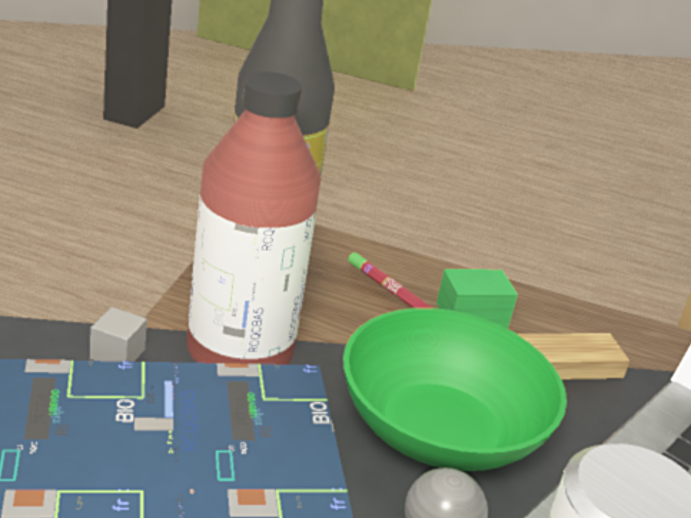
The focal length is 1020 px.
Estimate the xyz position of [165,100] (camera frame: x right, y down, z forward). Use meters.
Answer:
(-0.515, -0.452, 2.899)

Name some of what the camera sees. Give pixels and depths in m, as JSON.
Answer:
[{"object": "book", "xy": [135, 465], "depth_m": 0.503}, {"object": "ball", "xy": [445, 511], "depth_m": 0.480}, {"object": "block", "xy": [478, 294], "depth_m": 0.659}, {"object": "cube", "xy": [118, 336], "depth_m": 0.569}]

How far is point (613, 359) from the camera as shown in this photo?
0.636 meters

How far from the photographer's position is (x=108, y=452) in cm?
50.8

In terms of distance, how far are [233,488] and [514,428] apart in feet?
0.549

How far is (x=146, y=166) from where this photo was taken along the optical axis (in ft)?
8.528

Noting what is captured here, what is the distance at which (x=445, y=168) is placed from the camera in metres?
2.852

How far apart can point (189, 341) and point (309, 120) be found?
0.149 meters

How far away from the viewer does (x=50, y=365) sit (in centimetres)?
55.6

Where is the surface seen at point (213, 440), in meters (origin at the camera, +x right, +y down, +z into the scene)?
(-0.068, 0.093, 0.527)

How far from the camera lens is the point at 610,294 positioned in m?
2.415

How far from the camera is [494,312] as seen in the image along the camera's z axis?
67.0cm

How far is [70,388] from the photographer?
21.37 inches

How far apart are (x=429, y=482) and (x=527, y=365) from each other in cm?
13.1
